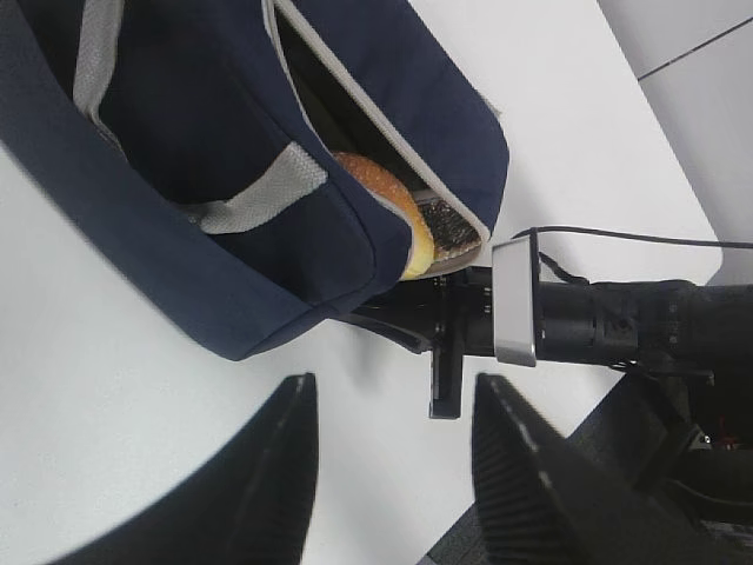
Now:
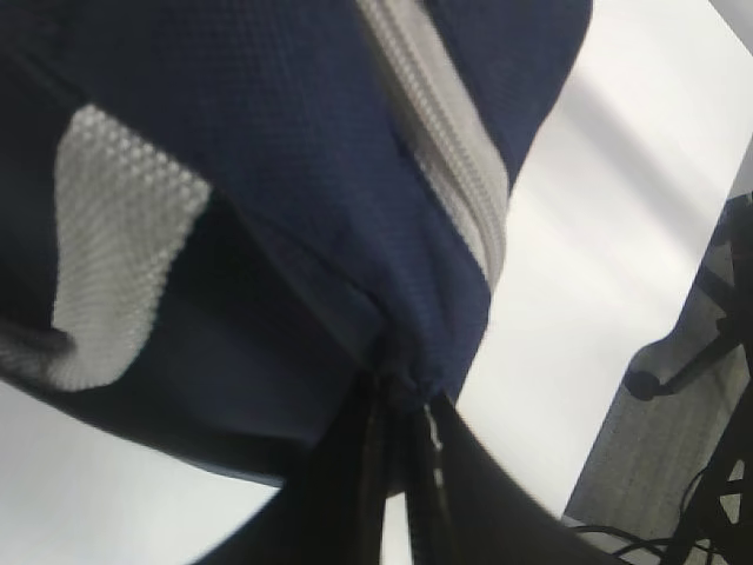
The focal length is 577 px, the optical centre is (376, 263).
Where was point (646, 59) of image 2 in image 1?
[609, 212]
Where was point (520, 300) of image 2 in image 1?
hidden
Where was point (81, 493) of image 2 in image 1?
[86, 401]
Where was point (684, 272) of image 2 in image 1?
[587, 387]
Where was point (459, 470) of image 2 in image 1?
on the gripper
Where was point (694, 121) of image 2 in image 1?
[637, 271]
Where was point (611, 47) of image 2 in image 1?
[580, 196]
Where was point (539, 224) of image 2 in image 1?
hidden
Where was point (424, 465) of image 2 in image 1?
on the gripper
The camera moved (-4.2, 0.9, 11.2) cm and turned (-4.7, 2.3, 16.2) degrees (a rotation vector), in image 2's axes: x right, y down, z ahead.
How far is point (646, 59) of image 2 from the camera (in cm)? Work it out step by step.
Match in image 1: (609, 212)
Lens distortion: small
Without the rotation = (609, 212) rotated by (4.7, -2.3, -16.2) degrees = (556, 105)
Parallax in x = 556 - 646 = -90 px
Pixels from centre = 556 - 376 = 180 px
Depth = (focal length * move right - pixels from centre * move ahead) / parallax = (577 * (-4.2) - 180 * 11.2) / (-90) = (-2423.4 - 2016) / (-90) = -4439.4 / (-90) = 49.3 cm
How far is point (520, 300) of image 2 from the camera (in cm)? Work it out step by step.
Match in image 1: hidden, so can't triangulate
Depth ~ 36.2 cm
